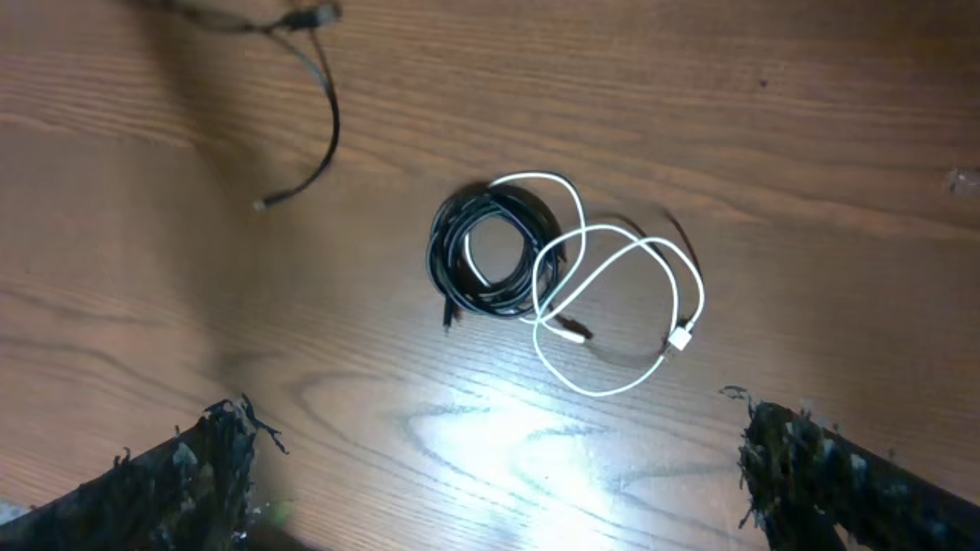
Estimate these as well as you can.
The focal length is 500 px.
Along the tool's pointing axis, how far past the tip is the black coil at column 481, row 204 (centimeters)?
Roughly 31.1 cm.
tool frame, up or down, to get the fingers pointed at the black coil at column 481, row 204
You'd move down.
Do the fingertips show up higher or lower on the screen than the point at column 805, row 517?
In the image, the fingertips appear higher than the point at column 805, row 517.
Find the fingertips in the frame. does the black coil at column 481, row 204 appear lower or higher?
The black coil at column 481, row 204 is higher in the frame.
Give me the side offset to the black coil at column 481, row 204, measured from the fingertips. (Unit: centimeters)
Approximately 0.5 cm to the left.
